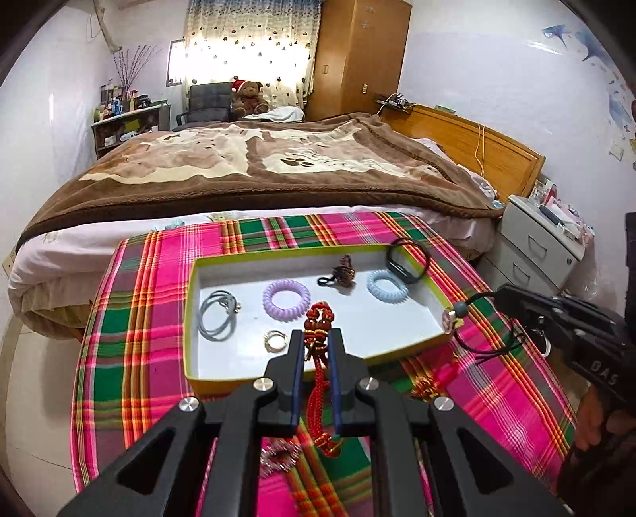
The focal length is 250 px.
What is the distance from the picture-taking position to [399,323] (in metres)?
0.264

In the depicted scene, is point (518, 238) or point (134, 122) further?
point (134, 122)

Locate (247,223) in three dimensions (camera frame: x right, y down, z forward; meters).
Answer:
(-0.107, -0.079, 0.374)

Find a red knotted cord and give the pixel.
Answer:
(320,318)

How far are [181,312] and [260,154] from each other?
0.888 metres

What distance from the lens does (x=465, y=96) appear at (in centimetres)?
107.2

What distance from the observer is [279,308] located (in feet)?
0.846

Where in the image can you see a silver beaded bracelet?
(278, 457)

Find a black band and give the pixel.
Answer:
(406, 263)

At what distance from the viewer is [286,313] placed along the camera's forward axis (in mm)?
246

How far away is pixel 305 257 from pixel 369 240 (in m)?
0.137

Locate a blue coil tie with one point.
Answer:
(388, 285)

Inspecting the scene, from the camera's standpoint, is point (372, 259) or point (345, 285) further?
point (372, 259)

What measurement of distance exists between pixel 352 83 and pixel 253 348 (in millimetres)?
2120

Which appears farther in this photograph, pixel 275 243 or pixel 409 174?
pixel 409 174

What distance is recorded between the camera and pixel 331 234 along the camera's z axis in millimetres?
382

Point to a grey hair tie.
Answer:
[217, 318]

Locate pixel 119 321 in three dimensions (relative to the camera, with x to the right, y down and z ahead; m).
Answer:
(-0.218, 0.053, 0.204)

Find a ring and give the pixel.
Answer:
[275,341]

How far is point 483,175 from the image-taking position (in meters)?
1.073

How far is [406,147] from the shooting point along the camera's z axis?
3.861 ft

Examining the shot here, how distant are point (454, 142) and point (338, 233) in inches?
55.84

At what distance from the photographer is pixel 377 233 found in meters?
0.404
